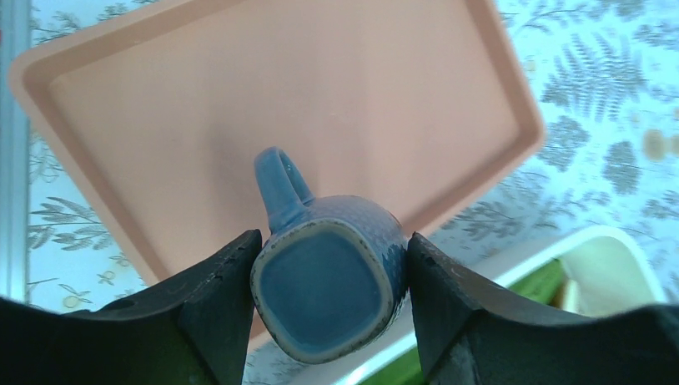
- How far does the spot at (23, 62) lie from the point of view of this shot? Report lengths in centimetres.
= 20.2
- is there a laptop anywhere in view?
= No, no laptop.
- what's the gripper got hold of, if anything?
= It's gripping a blue mug between its two black fingers.
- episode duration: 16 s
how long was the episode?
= 16 s
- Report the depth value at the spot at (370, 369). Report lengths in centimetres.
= 21.6
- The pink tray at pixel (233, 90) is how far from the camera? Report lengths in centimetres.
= 25.7
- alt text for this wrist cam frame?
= A gripper holds a blue mug over a pinkish tray on a floral-patterned surface.
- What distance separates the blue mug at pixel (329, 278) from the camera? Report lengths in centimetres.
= 10.9
